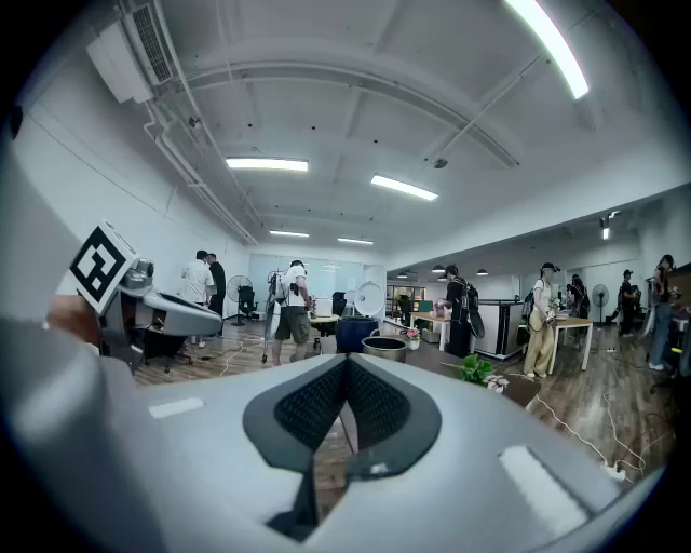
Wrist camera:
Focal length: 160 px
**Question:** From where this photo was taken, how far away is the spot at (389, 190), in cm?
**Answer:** 372.7cm

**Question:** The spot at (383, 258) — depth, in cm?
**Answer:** 674.3cm

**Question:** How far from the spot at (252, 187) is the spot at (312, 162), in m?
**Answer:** 1.963m

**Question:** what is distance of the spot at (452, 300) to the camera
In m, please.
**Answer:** 2.302m

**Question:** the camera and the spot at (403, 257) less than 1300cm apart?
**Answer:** yes

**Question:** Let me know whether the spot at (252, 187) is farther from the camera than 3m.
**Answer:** yes

